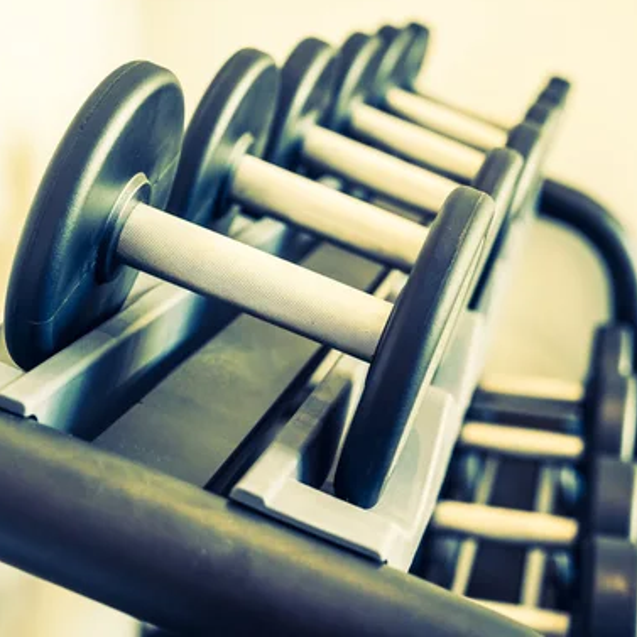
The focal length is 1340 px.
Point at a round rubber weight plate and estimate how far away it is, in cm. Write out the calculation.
Pixel: (413, 343)
Endpoints: (348, 499), (477, 191)
Size in pixels = sqrt((477 - 348)^2 + (499 - 191)^2) = 334 px
Real size ≈ 13.8 cm
Depth = focal length * real size / size in pixels = 1340 * 13.8 / 334 = 55.4 cm
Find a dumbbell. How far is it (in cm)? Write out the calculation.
Pixel: (149, 239)
Endpoints: (41, 188), (440, 353)
Size in pixels = sqrt((440 - 41)^2 + (353 - 188)^2) = 432 px
Real size ≈ 18.8 cm
Depth = focal length * real size / size in pixels = 1340 * 18.8 / 432 = 58.3 cm
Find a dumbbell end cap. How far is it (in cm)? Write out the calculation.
Pixel: (223, 137)
Endpoints: (190, 220), (261, 51)
Size in pixels = sqrt((261 - 190)^2 + (220 - 51)^2) = 183 px
Real size ≈ 9.2 cm
Depth = focal length * real size / size in pixels = 1340 * 9.2 / 183 = 67.4 cm
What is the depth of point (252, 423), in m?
0.666
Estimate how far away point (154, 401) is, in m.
0.661
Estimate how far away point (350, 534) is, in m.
0.542
